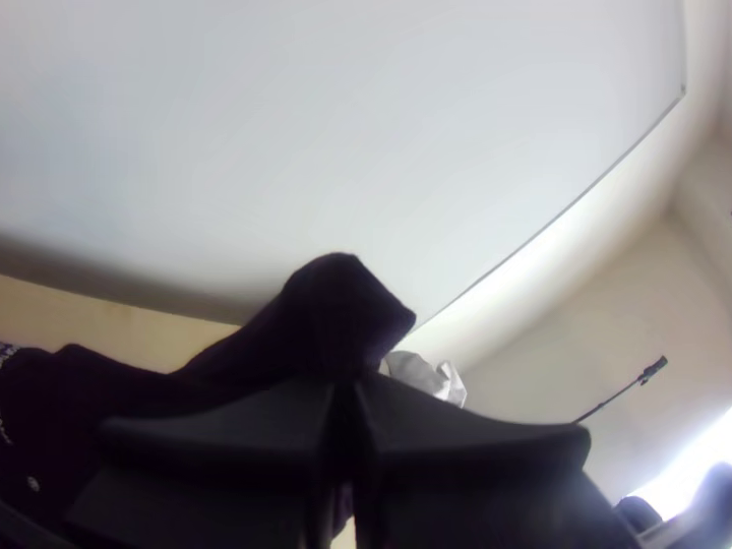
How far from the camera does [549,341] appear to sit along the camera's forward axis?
165.8 centimetres

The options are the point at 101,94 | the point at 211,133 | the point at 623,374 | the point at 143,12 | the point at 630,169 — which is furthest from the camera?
the point at 623,374

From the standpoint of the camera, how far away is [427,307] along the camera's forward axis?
108.0 cm

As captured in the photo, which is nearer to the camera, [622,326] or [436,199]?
[436,199]

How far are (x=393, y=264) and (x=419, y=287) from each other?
0.172 m

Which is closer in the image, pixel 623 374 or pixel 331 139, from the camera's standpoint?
pixel 331 139

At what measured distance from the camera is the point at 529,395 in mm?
1661

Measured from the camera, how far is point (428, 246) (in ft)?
2.657

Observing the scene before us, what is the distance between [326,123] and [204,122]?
169 millimetres

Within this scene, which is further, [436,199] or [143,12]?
[436,199]

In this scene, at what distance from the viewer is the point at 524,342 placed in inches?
69.00

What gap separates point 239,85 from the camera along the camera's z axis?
1.199 feet

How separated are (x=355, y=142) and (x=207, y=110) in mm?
225

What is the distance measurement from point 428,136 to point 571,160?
1.521ft

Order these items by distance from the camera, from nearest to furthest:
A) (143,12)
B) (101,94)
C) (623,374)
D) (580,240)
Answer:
(143,12)
(101,94)
(580,240)
(623,374)

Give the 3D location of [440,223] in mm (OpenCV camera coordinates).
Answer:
(165, -113, 754)

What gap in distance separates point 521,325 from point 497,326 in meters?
0.257

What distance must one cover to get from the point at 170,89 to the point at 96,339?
0.324 meters

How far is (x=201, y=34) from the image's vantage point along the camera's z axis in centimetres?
29.2

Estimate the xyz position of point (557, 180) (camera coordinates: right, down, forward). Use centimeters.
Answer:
(50.0, -24.4, 79.2)

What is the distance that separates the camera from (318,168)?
1.707 ft

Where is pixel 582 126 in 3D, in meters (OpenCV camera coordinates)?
(0.509, -0.344, 0.653)

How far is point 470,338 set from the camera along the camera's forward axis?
1.495 meters
